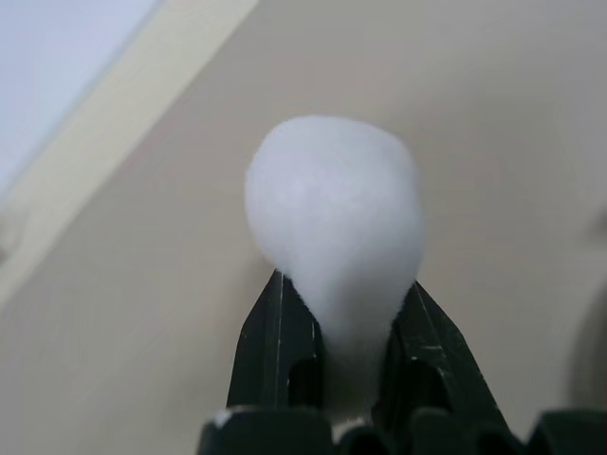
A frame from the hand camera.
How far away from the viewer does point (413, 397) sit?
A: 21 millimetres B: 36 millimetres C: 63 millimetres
C
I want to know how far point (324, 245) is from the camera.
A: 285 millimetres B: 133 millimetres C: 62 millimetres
C
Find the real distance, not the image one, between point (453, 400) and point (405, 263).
23 millimetres.
